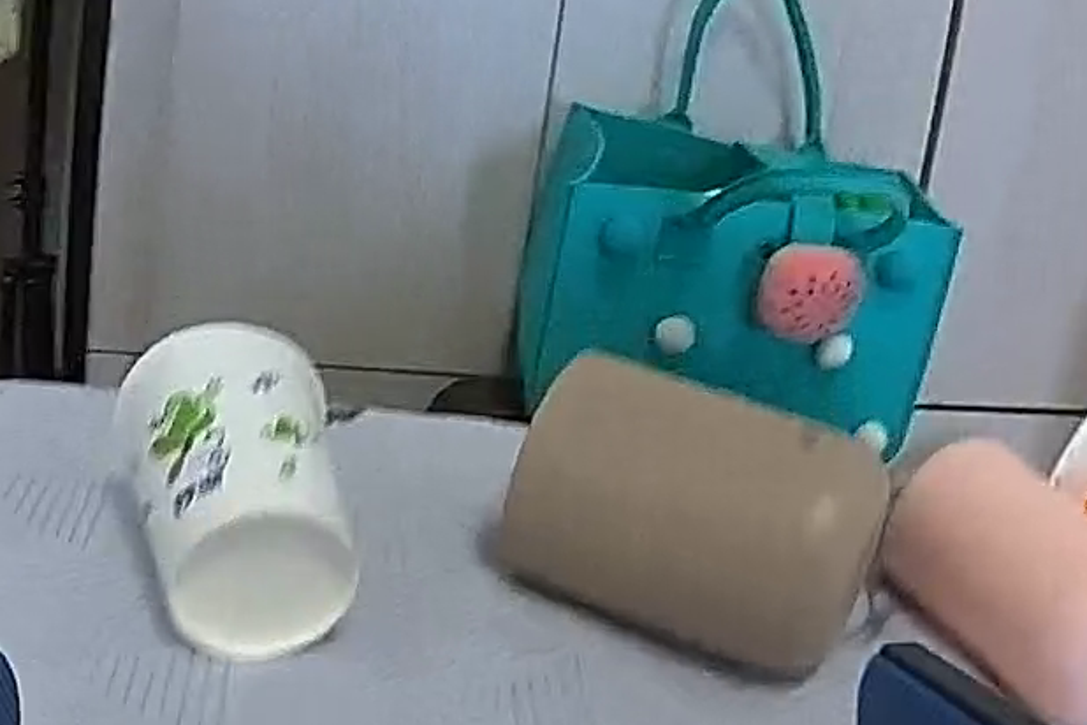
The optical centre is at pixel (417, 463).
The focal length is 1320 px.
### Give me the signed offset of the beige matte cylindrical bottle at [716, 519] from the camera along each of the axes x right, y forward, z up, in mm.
84, 367, -50

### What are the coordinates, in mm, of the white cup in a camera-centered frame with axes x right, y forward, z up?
-58, 365, -18

